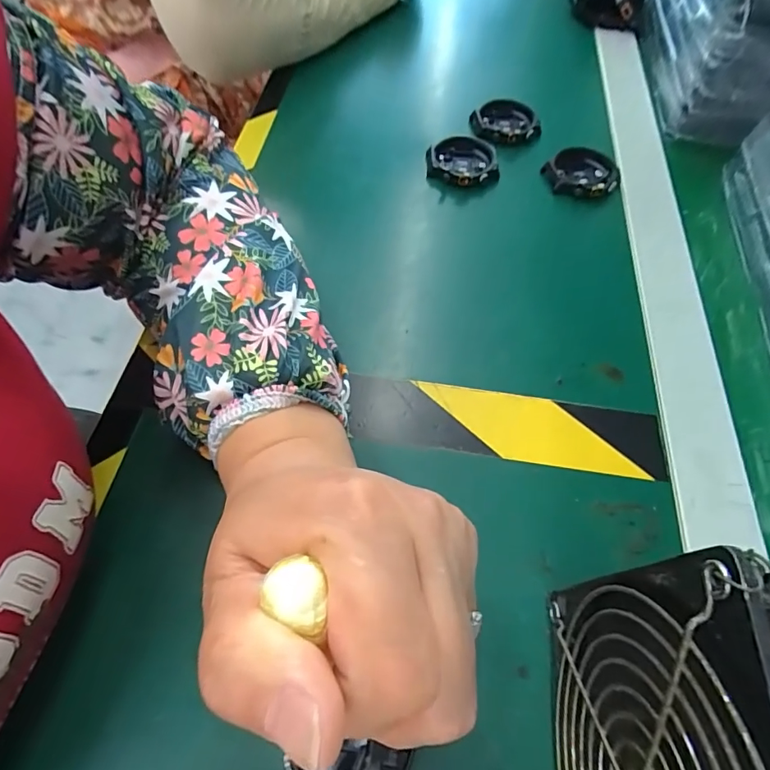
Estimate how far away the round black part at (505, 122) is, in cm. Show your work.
Edges: (469, 121), (539, 121)
True size: about 6.2 cm
Size in the image = 539 - 469 = 70 px
Focal length: about 460 px
Depth = focal length * true size / size in the image = 460 * 6.2 / 70 = 40.7 cm
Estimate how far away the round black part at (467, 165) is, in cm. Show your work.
Edges: (426, 162), (497, 162)
True size: about 5.7 cm
Size in the image = 497 - 426 = 71 px
Depth = focal length * true size / size in the image = 460 * 5.7 / 71 = 36.9 cm
